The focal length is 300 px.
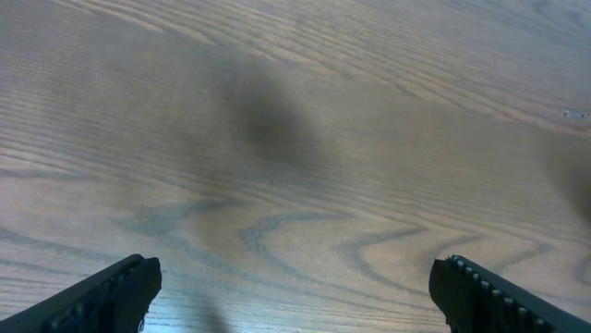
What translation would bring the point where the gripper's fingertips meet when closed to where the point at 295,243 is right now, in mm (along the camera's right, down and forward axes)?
(-2, 48, 224)

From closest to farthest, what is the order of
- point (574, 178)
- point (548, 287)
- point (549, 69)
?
point (548, 287), point (574, 178), point (549, 69)

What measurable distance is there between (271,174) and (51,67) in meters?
0.252

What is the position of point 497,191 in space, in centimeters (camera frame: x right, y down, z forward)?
(27.3, 3.3, 40.7)

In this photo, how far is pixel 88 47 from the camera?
1.054ft

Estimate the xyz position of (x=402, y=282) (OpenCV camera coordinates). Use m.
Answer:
(0.118, 0.130, 0.337)

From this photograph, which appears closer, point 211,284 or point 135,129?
point 211,284

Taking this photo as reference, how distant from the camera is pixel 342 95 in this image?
38.7 centimetres

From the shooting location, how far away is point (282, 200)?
329 mm

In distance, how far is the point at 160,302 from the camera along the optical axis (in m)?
0.274

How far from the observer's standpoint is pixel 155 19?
351 mm

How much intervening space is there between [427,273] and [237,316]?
217 mm

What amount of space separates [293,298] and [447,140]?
0.290 metres

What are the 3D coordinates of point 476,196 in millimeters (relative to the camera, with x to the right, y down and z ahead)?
(236, 39, 396)

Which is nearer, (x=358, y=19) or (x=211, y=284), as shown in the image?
(x=211, y=284)

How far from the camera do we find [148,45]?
13.36 inches

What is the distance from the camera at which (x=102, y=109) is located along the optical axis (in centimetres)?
30.7

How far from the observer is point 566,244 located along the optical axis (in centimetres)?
41.1

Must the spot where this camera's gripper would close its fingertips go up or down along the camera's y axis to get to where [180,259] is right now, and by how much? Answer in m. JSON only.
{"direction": "down", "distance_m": 0.055}

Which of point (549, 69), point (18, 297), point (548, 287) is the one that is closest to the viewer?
point (18, 297)

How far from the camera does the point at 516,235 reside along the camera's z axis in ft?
1.295

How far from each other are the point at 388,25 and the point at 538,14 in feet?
1.091

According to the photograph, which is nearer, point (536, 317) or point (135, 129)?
point (536, 317)

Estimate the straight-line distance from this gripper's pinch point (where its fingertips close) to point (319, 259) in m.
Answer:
0.237

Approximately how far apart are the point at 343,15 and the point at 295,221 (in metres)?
0.301

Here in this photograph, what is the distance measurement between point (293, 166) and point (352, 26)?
230 mm

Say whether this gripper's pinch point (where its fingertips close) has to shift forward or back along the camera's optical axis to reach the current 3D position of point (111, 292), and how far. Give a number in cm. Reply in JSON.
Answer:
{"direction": "back", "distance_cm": 1.9}
